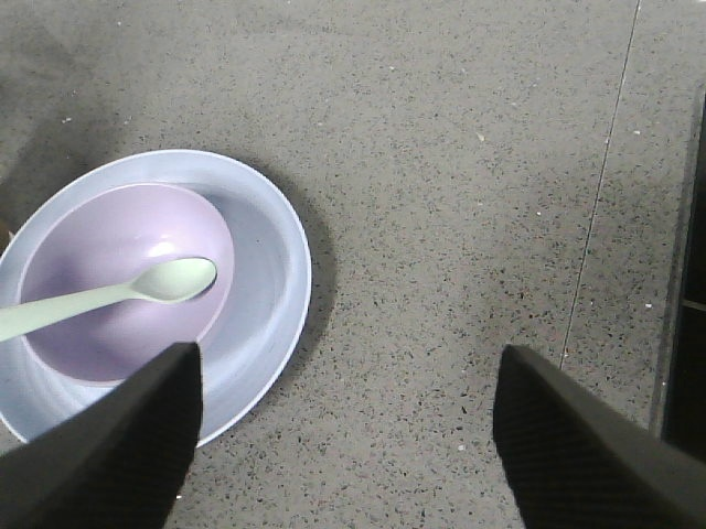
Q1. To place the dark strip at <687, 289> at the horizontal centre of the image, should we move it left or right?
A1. left

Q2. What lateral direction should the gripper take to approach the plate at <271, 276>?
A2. left

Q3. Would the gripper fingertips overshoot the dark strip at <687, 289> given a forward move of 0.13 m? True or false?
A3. false

